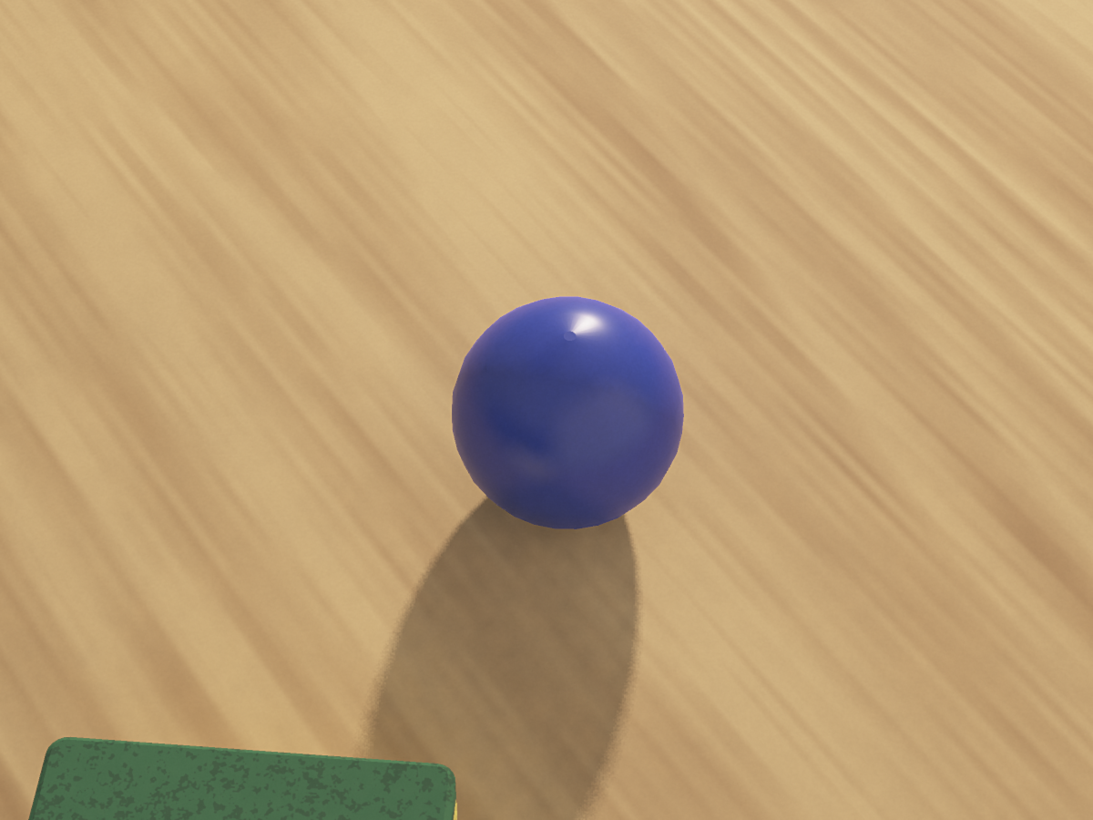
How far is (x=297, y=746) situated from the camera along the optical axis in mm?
334

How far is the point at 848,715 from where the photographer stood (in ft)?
1.112

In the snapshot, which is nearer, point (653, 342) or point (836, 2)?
point (653, 342)

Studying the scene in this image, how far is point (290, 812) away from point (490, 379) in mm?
84

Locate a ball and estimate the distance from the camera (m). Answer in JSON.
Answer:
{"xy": [567, 413], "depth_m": 0.333}

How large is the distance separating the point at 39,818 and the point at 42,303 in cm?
13.5

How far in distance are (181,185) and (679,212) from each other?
100 millimetres

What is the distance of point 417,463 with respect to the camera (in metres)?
0.371

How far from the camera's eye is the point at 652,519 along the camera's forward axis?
36.4cm

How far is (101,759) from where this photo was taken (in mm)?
292

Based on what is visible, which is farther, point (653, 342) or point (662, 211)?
point (662, 211)

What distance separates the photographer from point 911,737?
336mm

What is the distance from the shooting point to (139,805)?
0.944ft

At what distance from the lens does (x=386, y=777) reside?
291 millimetres

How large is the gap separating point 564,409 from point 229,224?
106mm

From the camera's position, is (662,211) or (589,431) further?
(662,211)

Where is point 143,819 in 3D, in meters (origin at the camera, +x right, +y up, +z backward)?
(-0.056, -0.057, -0.286)

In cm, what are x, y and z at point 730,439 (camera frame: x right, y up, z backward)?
(3.4, -0.5, -37.5)
